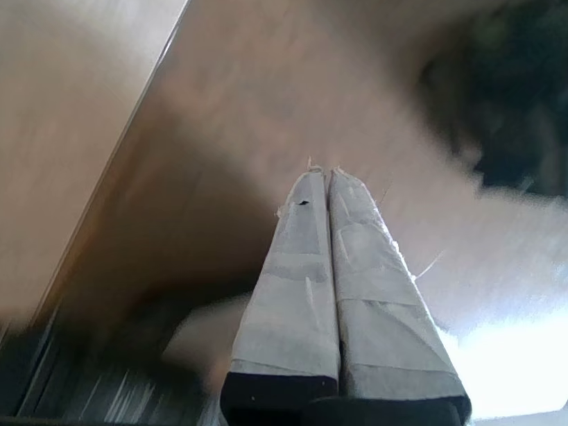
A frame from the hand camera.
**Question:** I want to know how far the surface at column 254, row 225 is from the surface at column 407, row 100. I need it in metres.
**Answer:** approximately 0.345 metres

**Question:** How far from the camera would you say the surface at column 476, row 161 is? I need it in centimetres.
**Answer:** approximately 82.6 centimetres

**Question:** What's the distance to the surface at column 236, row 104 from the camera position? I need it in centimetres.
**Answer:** approximately 69.3 centimetres

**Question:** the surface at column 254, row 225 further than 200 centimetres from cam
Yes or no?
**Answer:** no

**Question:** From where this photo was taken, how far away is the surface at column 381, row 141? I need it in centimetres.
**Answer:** approximately 78.6 centimetres

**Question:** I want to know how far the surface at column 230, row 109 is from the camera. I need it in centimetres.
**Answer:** approximately 69.1 centimetres

